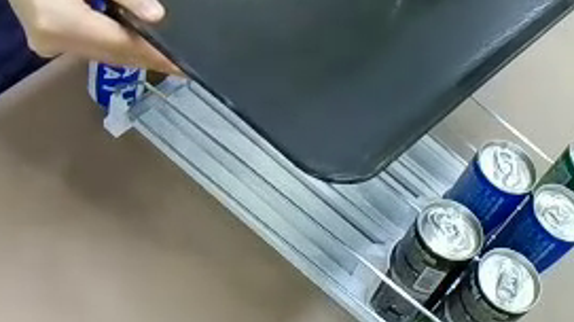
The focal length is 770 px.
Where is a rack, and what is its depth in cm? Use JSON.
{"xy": [337, 231], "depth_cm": 66.3}
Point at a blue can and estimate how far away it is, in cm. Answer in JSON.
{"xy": [549, 225], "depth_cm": 56.9}
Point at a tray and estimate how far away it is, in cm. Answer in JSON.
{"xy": [333, 9], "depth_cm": 53.2}
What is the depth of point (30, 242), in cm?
56.4
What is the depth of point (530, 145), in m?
0.815
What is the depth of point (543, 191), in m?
0.581
